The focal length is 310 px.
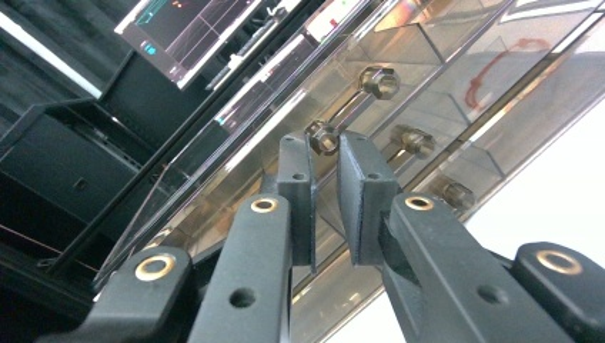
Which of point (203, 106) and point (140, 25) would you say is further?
point (140, 25)

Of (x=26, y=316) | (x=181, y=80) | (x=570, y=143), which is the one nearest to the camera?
(x=570, y=143)

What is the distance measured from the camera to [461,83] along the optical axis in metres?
0.120

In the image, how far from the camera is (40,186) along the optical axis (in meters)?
1.186

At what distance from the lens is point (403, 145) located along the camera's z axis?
12.3 centimetres

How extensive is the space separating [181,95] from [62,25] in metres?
0.752

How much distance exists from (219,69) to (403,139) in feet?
4.928

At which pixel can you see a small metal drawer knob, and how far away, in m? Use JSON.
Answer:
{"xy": [323, 136], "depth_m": 0.109}

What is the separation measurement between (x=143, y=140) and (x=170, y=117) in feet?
0.551

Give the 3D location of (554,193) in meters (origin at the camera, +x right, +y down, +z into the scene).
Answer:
(0.107, 0.009, 0.131)

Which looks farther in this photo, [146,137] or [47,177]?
[146,137]

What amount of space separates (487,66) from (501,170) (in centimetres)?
5.5

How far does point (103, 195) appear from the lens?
1242 mm

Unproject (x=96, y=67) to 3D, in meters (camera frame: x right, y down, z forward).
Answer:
(-1.098, -0.553, 1.635)

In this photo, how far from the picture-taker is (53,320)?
0.931 m

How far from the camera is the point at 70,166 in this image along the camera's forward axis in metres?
1.189

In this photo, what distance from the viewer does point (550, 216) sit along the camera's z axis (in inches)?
4.97

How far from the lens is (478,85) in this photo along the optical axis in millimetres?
122
